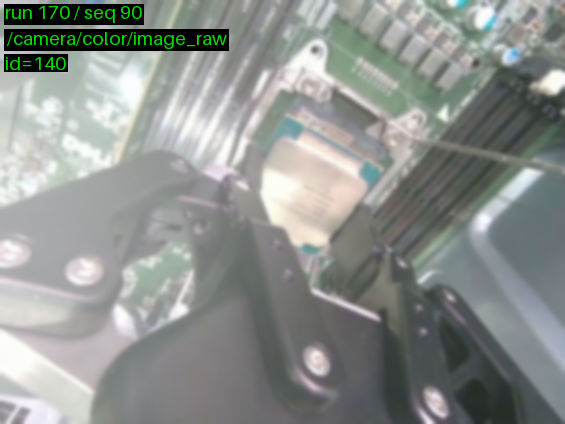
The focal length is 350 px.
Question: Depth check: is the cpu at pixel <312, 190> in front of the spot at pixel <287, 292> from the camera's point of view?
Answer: No.

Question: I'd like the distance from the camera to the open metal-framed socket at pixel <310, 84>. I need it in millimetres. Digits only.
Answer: 152

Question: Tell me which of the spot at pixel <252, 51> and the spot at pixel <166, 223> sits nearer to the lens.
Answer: spot at pixel <166, 223>

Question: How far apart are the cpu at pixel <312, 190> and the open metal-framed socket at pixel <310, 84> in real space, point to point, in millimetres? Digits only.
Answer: 48

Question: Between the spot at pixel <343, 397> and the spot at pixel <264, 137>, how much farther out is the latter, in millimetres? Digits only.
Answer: 104

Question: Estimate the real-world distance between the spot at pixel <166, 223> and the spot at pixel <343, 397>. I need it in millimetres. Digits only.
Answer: 66

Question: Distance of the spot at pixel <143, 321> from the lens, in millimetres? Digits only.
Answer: 221

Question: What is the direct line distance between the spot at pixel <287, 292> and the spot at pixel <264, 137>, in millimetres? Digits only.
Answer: 110

